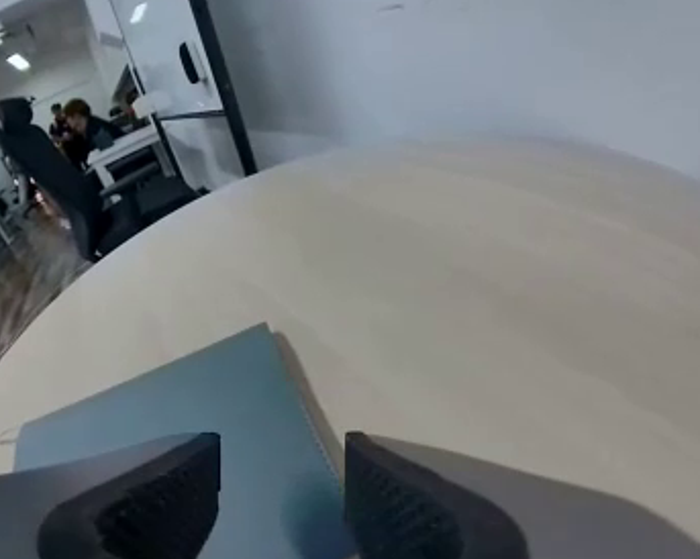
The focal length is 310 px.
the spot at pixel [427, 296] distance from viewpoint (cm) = 22
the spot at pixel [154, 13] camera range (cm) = 71
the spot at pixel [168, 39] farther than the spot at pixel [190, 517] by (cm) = 67
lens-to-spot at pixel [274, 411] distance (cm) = 16
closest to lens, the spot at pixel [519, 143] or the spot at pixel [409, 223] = spot at pixel [409, 223]
